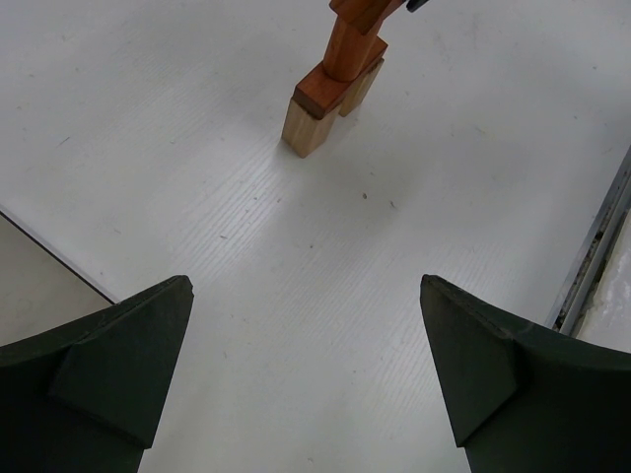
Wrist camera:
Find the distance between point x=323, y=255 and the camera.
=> It's roughly 33.0 centimetres from the lens.
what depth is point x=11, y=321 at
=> About 26.5 centimetres.
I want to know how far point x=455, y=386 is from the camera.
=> Roughly 11.5 centimetres from the viewpoint.
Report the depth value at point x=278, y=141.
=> 35.0 centimetres from the camera.
